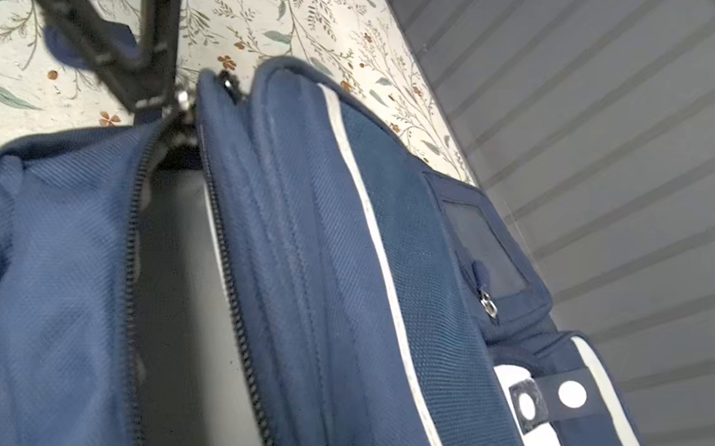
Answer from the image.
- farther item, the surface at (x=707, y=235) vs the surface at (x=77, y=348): The surface at (x=707, y=235).
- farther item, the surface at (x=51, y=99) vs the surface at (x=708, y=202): The surface at (x=708, y=202).
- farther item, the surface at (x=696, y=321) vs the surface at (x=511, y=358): The surface at (x=696, y=321).
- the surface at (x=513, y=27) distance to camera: 601 mm.
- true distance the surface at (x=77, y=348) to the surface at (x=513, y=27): 630 mm.
